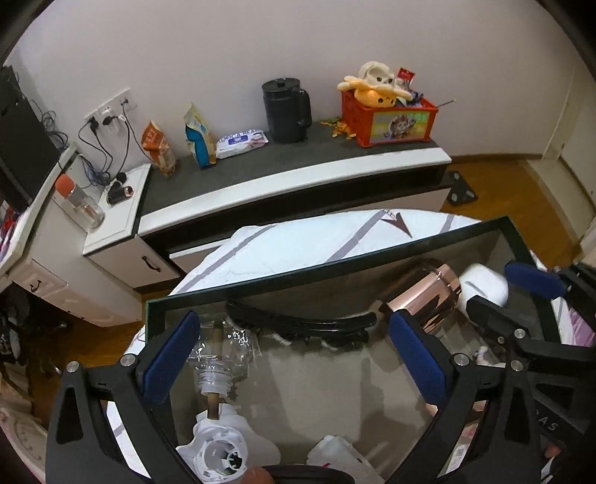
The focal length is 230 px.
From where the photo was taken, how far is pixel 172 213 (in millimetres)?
661

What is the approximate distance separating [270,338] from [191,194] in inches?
26.27

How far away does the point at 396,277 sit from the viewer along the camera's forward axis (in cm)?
14.8

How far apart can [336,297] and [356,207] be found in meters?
0.646

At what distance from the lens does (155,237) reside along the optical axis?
694mm

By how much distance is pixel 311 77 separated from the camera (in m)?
0.679

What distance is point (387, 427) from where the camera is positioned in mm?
110

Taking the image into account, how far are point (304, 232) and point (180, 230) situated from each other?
2.075 feet

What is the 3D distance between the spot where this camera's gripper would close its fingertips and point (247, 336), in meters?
0.044

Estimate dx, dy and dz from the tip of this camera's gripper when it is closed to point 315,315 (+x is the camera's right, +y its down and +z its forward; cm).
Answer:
(1.6, 1.5, 2.6)

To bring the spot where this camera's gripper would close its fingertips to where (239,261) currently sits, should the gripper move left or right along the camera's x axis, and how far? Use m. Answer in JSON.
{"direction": "left", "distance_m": 0.045}

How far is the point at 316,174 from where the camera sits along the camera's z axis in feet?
2.204

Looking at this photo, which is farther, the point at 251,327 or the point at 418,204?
the point at 418,204

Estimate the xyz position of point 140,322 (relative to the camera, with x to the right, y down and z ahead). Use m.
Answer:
(-0.736, 0.376, 0.892)

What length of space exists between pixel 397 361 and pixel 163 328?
6.34 inches

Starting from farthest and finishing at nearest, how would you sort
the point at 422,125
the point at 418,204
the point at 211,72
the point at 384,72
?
the point at 418,204 → the point at 422,125 → the point at 211,72 → the point at 384,72

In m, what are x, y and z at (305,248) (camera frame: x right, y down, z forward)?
(0.011, 0.003, 0.192)

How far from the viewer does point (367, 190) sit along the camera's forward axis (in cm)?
74.0

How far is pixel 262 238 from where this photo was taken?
206mm

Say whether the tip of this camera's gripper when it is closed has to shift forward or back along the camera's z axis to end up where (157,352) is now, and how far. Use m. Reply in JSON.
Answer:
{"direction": "back", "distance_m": 0.061}

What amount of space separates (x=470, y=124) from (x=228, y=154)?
1.385 meters

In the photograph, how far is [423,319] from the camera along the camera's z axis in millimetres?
111

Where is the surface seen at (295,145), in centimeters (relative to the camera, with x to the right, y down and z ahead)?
(0.9, -35.0, 76.0)

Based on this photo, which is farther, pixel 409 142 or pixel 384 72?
pixel 409 142

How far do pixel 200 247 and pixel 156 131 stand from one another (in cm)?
46.8

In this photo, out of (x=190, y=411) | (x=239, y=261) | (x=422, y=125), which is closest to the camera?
(x=190, y=411)

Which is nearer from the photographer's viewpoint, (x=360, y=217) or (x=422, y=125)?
(x=360, y=217)
